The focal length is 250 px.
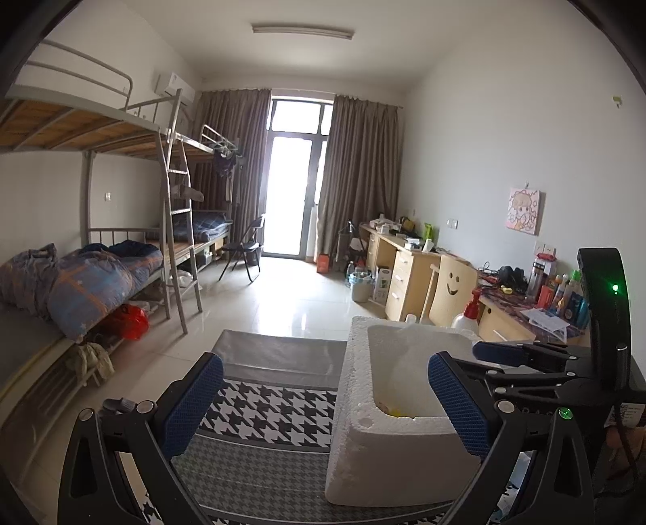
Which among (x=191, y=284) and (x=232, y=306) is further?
(x=232, y=306)

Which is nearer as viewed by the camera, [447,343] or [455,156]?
[447,343]

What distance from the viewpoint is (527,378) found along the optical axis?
110mm

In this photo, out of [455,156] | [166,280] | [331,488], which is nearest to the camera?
[331,488]

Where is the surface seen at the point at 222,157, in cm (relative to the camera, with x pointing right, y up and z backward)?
(-115.4, 139.8, -238.2)

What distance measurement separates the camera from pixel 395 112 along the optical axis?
10.498 feet

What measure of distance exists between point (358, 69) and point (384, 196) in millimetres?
2070

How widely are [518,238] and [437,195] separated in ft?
4.340

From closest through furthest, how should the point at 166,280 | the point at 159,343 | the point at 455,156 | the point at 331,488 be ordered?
the point at 331,488
the point at 159,343
the point at 166,280
the point at 455,156

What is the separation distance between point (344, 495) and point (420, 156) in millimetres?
3480

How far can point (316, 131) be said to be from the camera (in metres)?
3.395

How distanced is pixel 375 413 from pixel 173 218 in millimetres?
3519

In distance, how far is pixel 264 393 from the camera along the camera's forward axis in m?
0.362

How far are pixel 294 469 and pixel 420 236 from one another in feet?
9.839

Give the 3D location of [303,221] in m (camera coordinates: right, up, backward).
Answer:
(-0.336, 0.935, -3.826)

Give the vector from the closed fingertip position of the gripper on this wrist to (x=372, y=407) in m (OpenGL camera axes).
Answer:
(0.035, -0.058, -0.035)

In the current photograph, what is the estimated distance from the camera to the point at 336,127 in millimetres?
3232

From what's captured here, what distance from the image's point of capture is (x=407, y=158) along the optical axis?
3208 mm

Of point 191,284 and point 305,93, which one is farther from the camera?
point 305,93

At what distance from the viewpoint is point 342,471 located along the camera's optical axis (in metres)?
0.167

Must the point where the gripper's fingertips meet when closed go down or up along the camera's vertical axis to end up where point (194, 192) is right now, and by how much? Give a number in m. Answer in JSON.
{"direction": "up", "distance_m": 0.726}

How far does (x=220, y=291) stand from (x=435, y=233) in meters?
2.398

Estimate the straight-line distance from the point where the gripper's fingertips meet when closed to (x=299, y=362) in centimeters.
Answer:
35.0

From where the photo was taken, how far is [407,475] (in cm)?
16.2

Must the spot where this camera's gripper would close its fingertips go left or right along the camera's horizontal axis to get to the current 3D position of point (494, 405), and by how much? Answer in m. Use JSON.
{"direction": "right", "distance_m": 0.060}

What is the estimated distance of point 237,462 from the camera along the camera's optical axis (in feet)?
0.762

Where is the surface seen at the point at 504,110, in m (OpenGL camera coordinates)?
(1.429, 1.358, -1.226)
